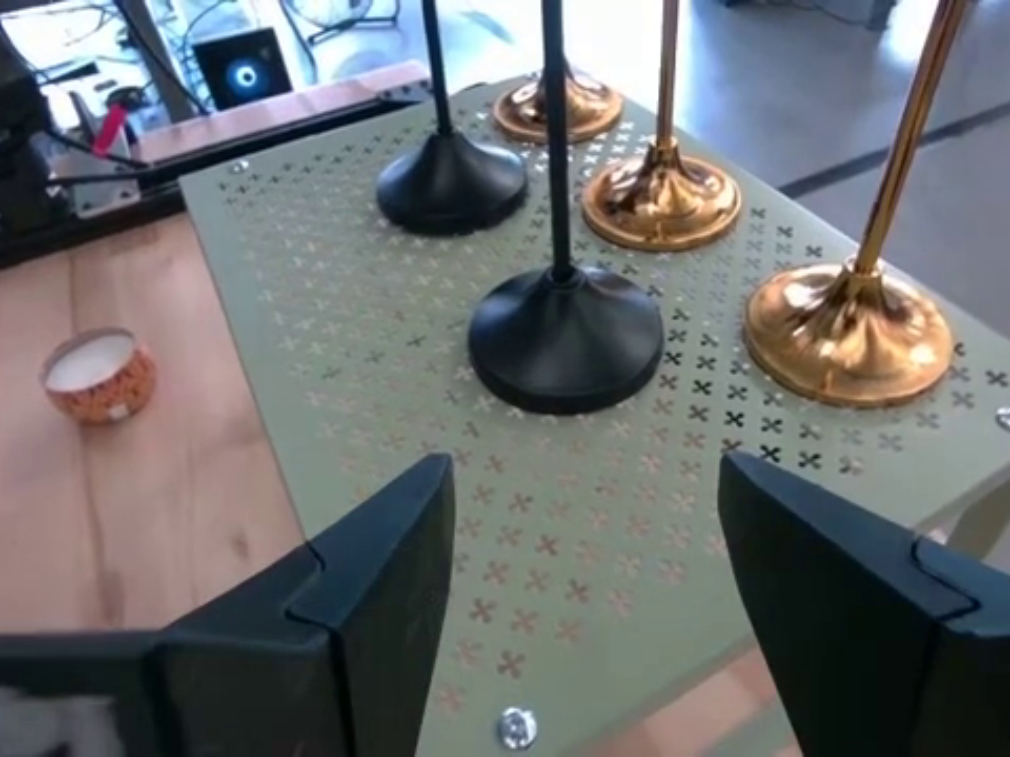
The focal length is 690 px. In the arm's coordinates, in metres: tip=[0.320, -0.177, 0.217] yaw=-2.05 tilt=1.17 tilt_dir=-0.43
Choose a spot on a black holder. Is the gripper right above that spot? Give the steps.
Black holder: pixel (567, 324)
Where the gripper would land: (613, 682)
Gap right in the image ≈ -0.007 m
Gap up in the image ≈ 0.104 m
Image right, in the arm's axes = (cos(yaw), sin(yaw)) = (cos(-2.05), sin(-2.05)) = (-0.461, -0.887)
Image up, in the arm's axes = (-sin(yaw), cos(yaw)) = (0.887, -0.461)
Move = gap right × image right + gap up × image up = -0.007 × (-0.461, -0.887) + 0.104 × (0.887, -0.461) = (0.095, -0.042) m
Target = tip + move = (0.320, -0.177) + (0.095, -0.042) = (0.415, -0.219) m
Length of the move = √(0.095² + (-0.042)²) = 0.104 m
Lined up (within 0.02 m)? 0.104 ≥ 0.02, so no
